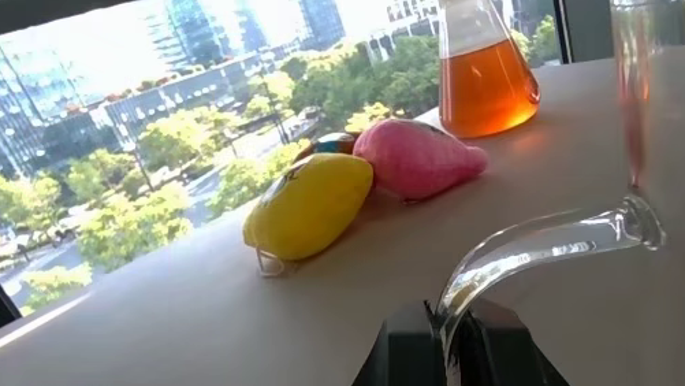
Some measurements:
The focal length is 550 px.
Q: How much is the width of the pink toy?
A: About 5.4 centimeters
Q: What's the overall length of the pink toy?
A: About 8.3 centimeters
